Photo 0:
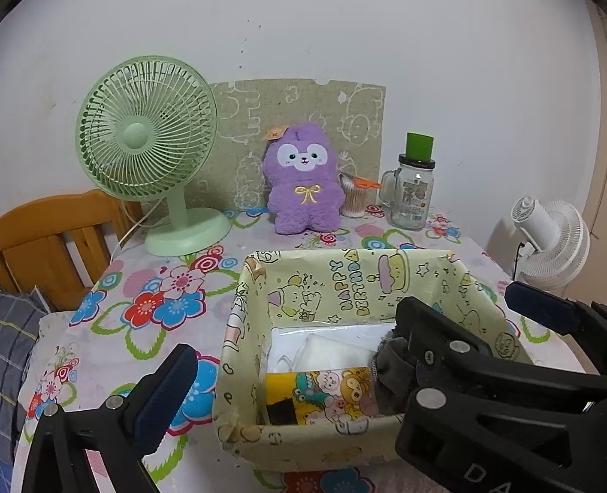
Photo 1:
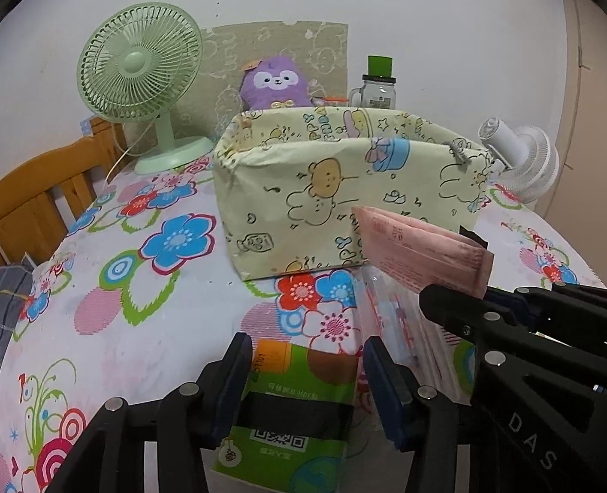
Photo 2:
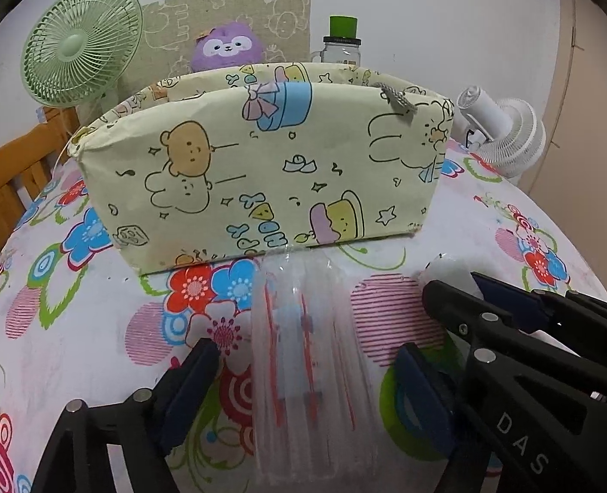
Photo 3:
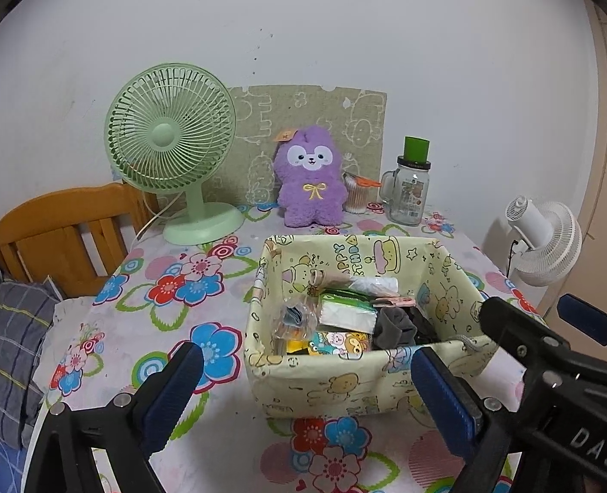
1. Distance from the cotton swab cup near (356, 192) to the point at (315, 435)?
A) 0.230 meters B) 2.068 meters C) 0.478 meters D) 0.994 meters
C
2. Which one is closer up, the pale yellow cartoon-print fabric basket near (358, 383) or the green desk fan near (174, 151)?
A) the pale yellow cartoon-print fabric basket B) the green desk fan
A
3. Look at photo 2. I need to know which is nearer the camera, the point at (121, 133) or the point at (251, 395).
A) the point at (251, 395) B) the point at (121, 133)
B
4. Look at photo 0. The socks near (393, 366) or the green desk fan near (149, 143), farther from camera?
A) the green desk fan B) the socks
A
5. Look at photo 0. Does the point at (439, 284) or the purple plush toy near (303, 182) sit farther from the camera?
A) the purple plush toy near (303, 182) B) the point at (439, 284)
A
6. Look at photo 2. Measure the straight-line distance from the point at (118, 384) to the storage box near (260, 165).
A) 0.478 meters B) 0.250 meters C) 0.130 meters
C
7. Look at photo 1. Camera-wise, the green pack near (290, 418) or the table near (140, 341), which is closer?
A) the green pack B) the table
A
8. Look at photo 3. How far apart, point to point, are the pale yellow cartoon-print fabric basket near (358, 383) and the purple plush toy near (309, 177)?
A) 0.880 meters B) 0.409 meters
B
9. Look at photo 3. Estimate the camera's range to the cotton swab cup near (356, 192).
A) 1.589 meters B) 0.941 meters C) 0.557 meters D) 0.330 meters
C
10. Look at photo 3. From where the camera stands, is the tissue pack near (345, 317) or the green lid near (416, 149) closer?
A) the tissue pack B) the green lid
A
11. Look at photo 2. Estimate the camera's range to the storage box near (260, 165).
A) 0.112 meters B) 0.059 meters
A
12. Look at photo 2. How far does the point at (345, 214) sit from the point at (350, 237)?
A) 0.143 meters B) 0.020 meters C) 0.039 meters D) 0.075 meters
B
